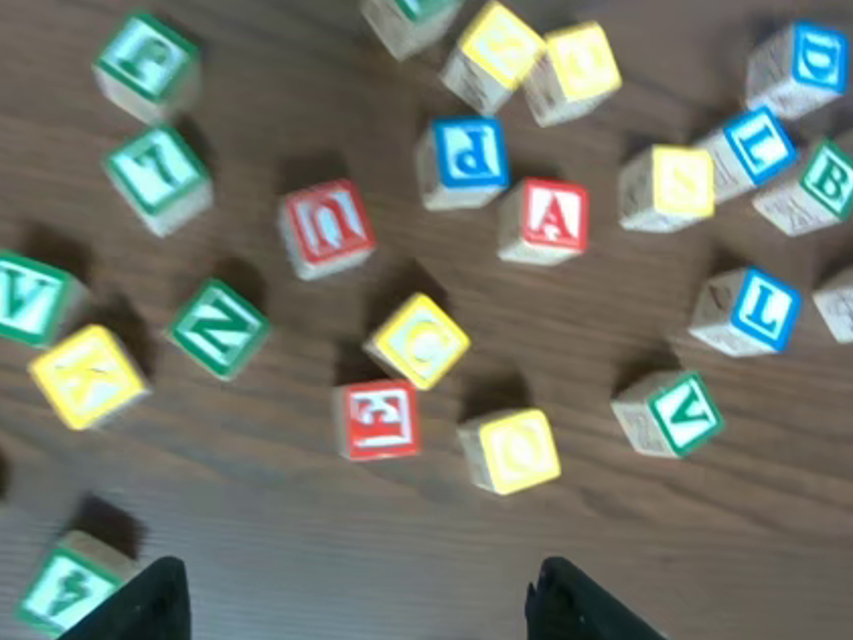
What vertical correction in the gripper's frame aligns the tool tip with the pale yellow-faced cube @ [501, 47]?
Up by 0.070 m.
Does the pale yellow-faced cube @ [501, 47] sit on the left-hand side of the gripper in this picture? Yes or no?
No.
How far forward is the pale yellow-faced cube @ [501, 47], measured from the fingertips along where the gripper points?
About 0.248 m.
